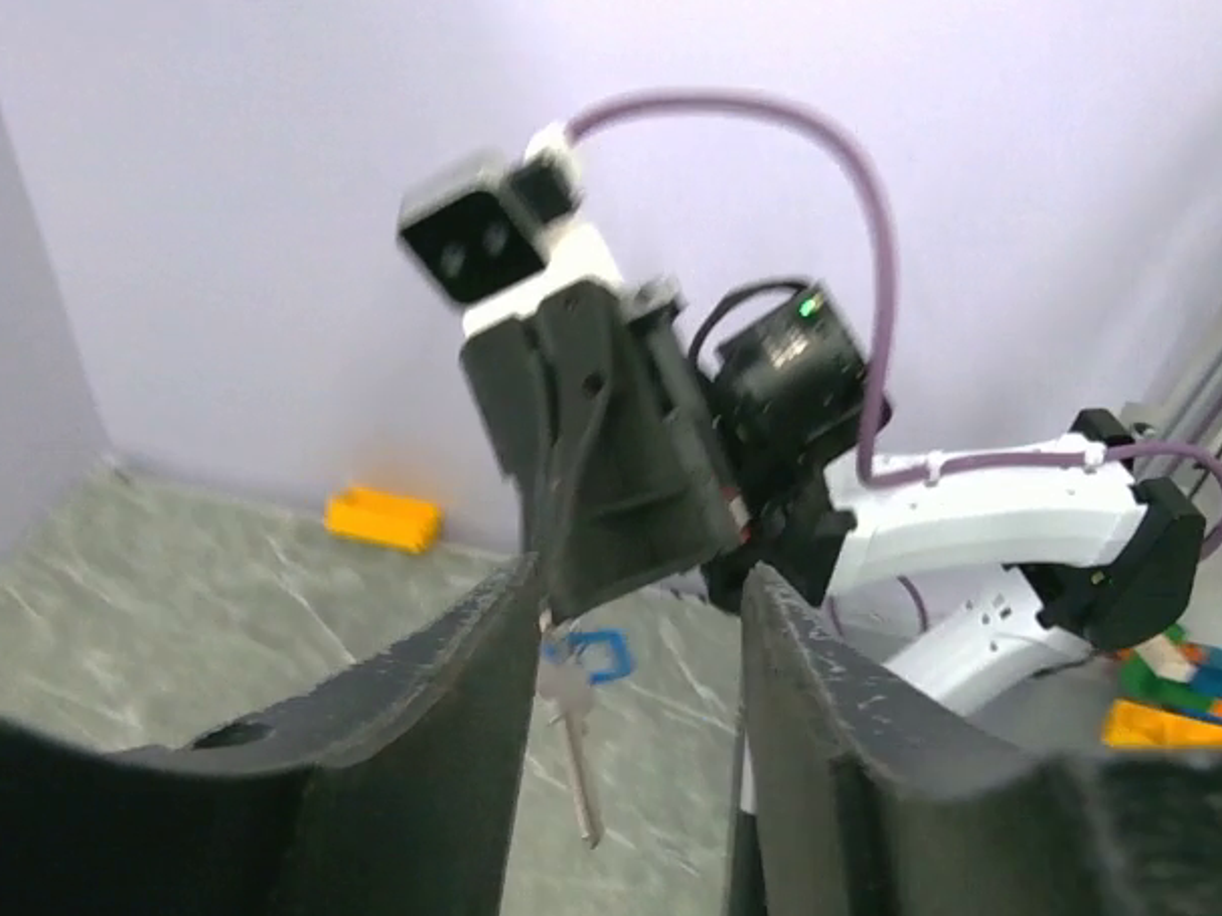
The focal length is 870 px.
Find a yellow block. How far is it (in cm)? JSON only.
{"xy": [373, 516], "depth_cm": 88.4}
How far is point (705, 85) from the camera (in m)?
0.64
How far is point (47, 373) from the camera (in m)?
0.81
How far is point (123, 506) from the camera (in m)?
0.87
